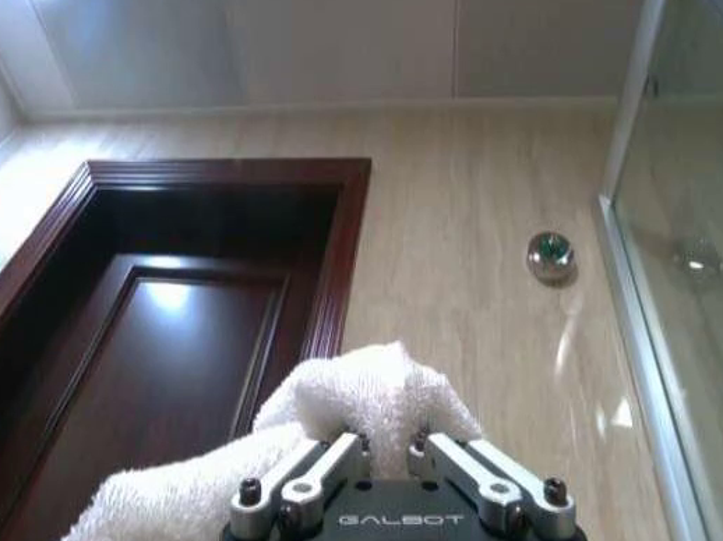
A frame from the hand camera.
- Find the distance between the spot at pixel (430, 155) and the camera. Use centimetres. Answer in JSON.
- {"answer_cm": 114.9}
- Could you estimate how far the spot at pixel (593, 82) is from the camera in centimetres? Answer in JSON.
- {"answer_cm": 116.3}
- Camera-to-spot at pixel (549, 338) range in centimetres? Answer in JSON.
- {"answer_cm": 80.9}
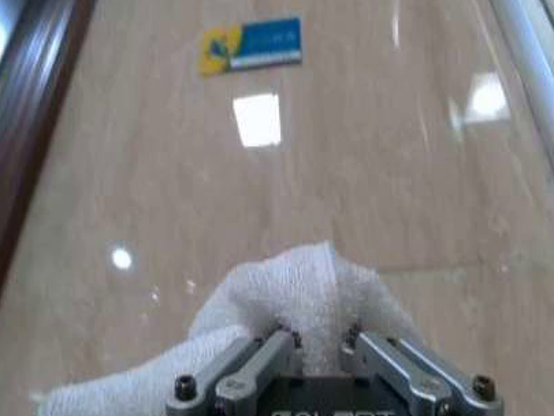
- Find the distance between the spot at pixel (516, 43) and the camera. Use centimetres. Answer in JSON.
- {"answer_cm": 46.0}
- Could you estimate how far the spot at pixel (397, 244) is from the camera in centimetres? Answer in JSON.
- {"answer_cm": 38.4}
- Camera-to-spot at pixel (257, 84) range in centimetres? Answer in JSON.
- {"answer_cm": 49.8}
